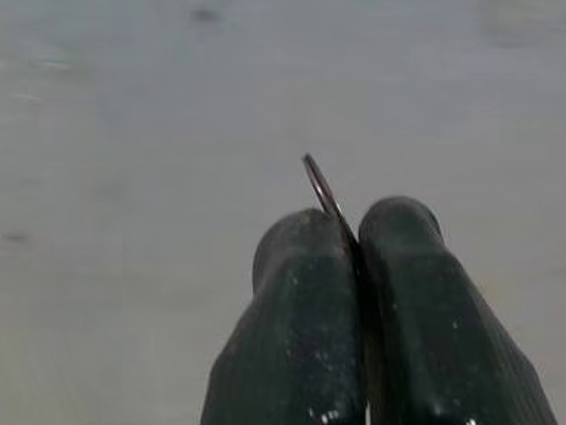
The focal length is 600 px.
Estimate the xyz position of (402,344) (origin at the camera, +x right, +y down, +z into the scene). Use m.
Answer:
(0.013, 0.014, 0.064)

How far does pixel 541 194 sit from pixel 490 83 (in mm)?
71

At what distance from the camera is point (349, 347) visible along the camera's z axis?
0.06 m

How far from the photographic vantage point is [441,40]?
0.951 ft

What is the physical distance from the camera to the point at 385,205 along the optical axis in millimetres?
97

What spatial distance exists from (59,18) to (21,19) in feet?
0.09

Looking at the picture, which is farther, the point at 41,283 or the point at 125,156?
the point at 41,283

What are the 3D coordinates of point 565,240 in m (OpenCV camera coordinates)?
(0.159, 0.015, 0.331)

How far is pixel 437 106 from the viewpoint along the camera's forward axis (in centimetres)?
30.9

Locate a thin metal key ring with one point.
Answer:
(324, 188)

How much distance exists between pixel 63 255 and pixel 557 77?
1.186 ft

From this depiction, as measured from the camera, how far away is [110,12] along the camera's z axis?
13.12 inches

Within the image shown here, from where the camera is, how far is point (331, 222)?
0.09m

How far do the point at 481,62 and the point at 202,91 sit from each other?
155mm

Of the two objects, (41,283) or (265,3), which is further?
(41,283)

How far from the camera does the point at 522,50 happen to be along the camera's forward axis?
0.28 m

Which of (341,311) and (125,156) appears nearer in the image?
(341,311)

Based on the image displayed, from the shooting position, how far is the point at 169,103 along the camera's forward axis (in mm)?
356
